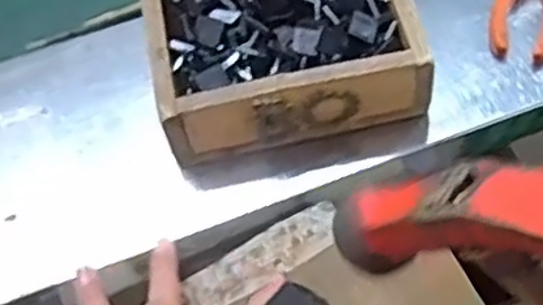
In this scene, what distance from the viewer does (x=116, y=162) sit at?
55.6 cm

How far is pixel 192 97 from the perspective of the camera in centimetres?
49.3

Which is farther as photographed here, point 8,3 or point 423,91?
point 8,3

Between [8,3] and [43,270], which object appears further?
[8,3]

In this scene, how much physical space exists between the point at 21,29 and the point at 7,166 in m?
0.158

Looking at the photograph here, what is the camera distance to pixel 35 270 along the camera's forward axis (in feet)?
1.692

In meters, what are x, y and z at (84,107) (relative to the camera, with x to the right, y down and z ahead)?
(-0.135, -0.033, 0.575)

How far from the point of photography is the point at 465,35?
0.585 m

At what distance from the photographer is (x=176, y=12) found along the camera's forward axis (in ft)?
1.764

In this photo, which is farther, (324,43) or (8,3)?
(8,3)

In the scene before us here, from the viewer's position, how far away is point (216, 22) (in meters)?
0.529

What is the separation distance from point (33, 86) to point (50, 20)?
0.098 metres

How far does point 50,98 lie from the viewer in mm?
580

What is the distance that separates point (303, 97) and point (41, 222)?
19.6cm

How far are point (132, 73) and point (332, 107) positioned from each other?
16.5cm

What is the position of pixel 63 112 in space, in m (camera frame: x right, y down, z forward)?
(-0.149, -0.029, 0.573)

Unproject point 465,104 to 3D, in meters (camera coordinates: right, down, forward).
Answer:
(0.141, -0.035, 0.555)

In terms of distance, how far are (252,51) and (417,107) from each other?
11.9 centimetres

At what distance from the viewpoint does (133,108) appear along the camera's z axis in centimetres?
57.3

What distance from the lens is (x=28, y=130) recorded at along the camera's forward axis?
1.864 feet

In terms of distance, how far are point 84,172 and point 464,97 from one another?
10.85 inches
